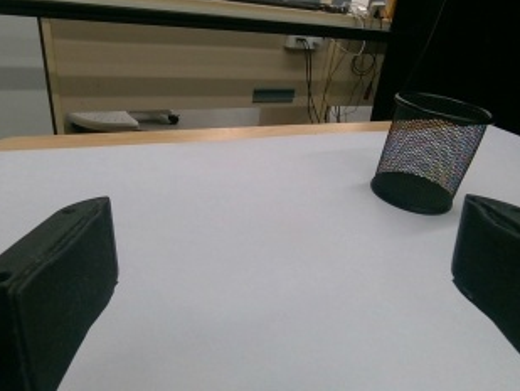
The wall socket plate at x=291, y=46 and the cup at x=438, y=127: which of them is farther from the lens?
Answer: wall socket plate
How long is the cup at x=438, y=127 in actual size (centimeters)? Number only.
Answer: 11.8
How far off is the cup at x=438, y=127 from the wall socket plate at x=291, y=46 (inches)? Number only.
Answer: 53.6
